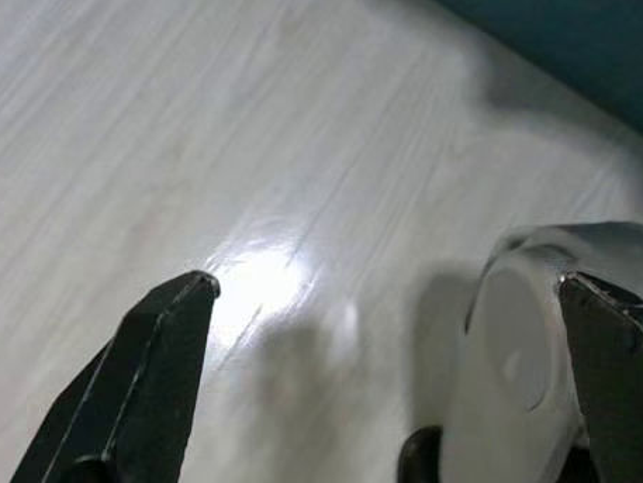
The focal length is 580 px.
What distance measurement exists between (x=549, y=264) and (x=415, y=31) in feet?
1.301

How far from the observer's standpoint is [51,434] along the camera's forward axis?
71mm

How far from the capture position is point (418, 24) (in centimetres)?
55.7

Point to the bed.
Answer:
[566,10]

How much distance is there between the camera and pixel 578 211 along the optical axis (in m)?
0.536

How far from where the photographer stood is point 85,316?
0.490 metres

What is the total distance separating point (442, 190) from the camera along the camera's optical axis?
53.0cm

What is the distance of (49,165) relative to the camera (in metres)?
0.510

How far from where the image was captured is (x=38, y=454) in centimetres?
6.9

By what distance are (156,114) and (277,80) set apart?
0.380 feet

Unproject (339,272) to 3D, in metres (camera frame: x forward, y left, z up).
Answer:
(0.511, -0.016, -0.028)

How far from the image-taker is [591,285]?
0.100 meters

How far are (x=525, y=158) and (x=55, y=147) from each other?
0.434m

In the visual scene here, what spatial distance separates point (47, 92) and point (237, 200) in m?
0.200

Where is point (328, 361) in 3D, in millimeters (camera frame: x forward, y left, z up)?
(497, -6, -104)
